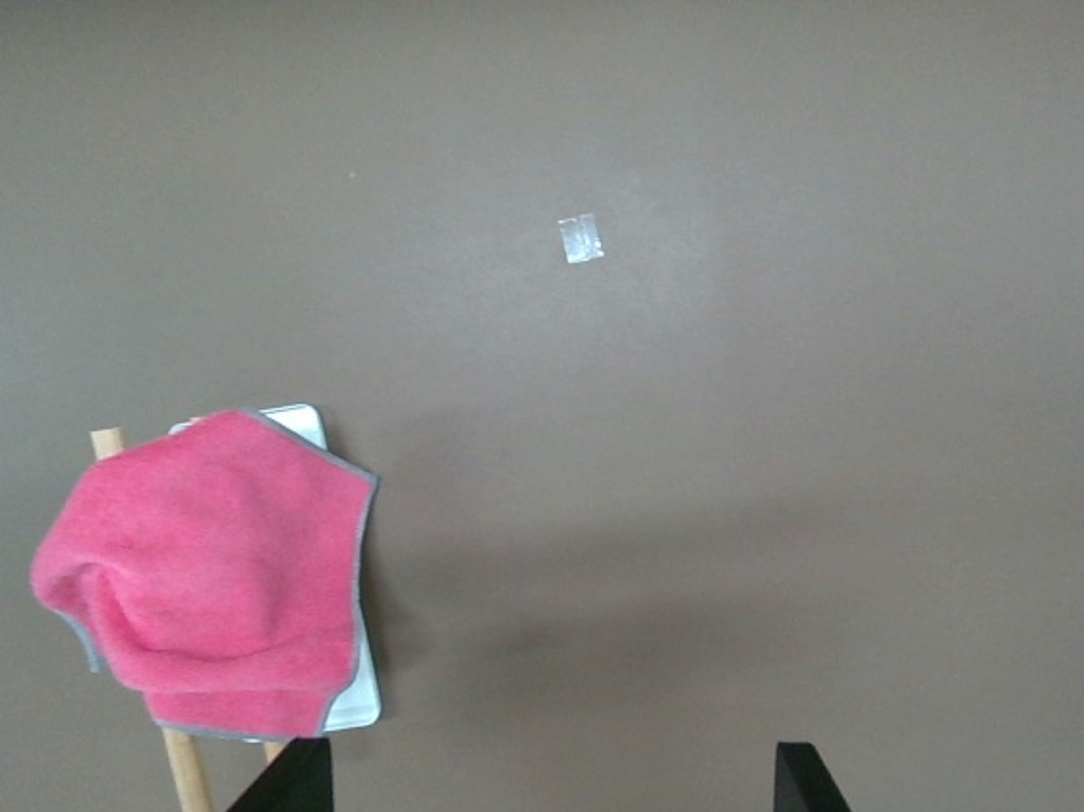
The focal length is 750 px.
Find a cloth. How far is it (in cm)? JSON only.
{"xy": [198, 559], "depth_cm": 41.2}
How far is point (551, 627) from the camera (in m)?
0.547
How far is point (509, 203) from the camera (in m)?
0.509
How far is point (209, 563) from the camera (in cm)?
41.6
